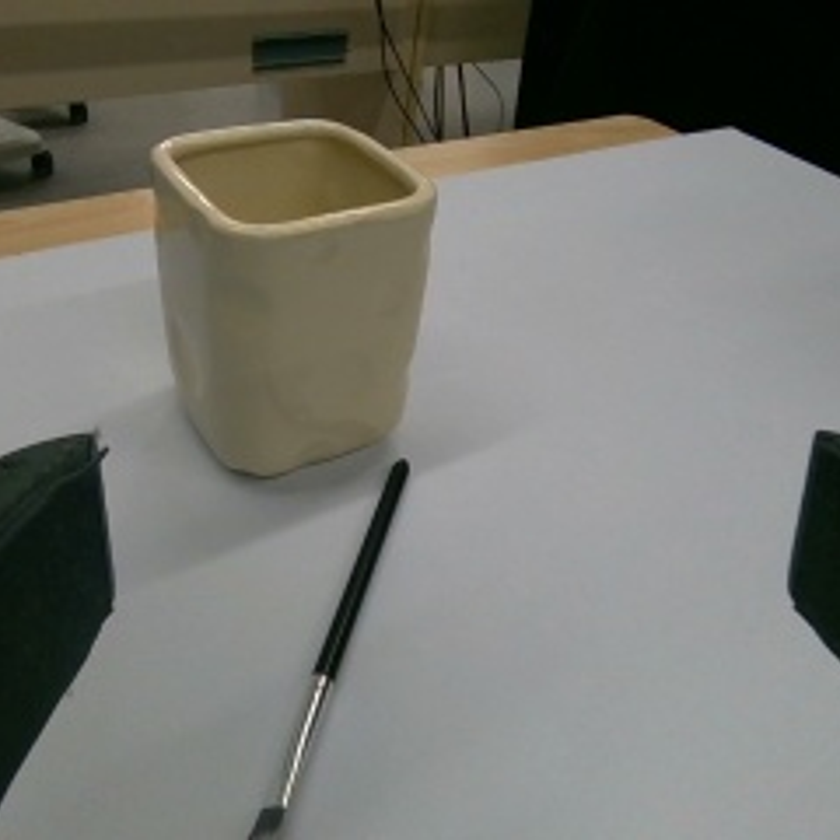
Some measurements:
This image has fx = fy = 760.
Tell me how wide the cup at [323, 362] is. [inches] Round it. Don't use digits.
four inches
Depth to the thin black rod at [341, 624], please. [inches] Round it. Don't use digits.
ten inches
